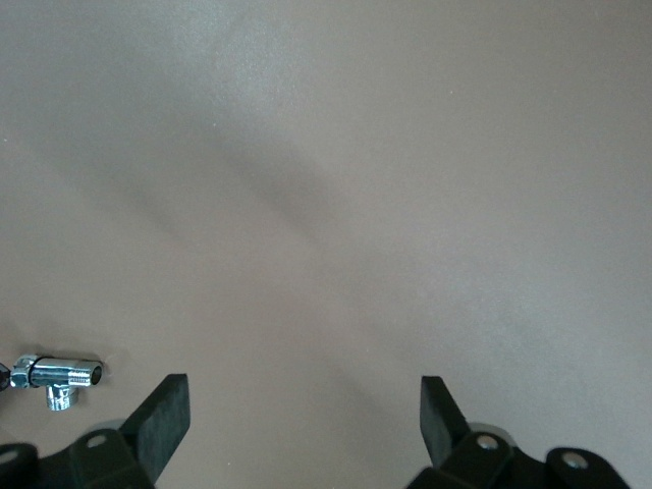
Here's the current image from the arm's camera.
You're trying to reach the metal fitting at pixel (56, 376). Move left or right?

Left.

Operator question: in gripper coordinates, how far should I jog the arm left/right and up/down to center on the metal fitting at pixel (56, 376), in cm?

19.4 centimeters to the left / 4.4 centimeters down.

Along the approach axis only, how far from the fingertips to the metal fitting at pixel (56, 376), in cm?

Around 12.5 centimeters.

